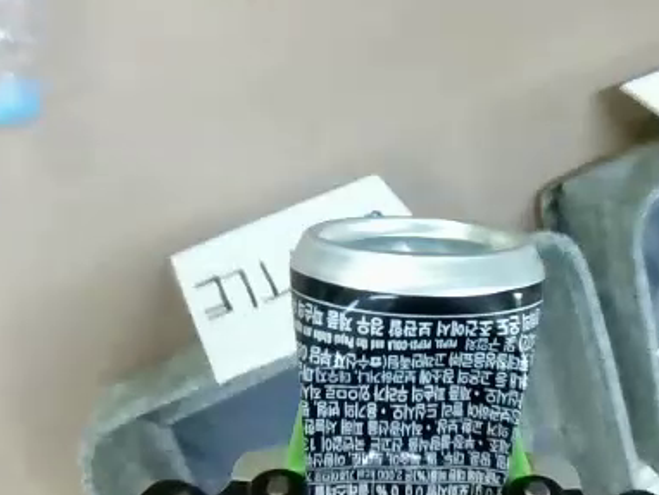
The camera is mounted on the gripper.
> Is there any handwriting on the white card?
Yes, in dark letters.
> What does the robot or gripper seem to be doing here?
It seems to be sorting items for recycling, holding a can over a grey bin.
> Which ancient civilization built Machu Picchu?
The Inca.
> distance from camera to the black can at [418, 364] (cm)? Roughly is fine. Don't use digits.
ten centimetres
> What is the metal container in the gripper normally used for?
Holding a drink.
